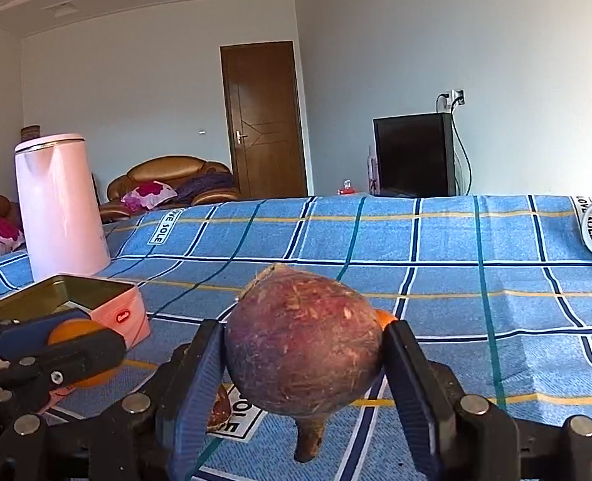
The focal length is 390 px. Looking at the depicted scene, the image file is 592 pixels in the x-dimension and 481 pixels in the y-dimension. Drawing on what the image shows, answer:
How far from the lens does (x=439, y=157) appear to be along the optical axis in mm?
1625

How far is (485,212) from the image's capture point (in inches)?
17.44

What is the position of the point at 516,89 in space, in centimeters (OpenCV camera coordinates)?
(87.1, -59.2, 125.9)

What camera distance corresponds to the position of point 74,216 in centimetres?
50.0

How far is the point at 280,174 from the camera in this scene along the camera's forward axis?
4.679m

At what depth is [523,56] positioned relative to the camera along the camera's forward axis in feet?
3.805

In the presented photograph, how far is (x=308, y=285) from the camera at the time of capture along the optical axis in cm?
11.0

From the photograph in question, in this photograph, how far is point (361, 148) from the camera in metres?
3.023

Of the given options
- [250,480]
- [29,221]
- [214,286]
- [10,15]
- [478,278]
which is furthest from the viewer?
[10,15]

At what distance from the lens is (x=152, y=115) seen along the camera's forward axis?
4.093 metres

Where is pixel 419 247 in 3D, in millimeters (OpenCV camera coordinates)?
(147, 9, 443)

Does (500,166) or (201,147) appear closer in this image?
(500,166)

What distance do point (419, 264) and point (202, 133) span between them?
4.268m

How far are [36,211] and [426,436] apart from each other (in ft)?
1.892

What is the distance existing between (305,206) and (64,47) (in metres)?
4.746

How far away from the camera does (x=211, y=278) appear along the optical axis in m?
0.464

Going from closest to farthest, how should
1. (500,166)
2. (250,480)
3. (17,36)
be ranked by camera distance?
(250,480) < (500,166) < (17,36)

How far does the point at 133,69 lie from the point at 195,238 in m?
4.268

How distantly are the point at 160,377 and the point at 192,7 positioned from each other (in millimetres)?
4889

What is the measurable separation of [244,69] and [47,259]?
14.226ft

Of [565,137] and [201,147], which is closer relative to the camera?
[565,137]

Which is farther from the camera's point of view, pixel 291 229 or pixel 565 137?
pixel 565 137

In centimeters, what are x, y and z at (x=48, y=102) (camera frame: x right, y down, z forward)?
(-299.2, -163.3, 373.0)
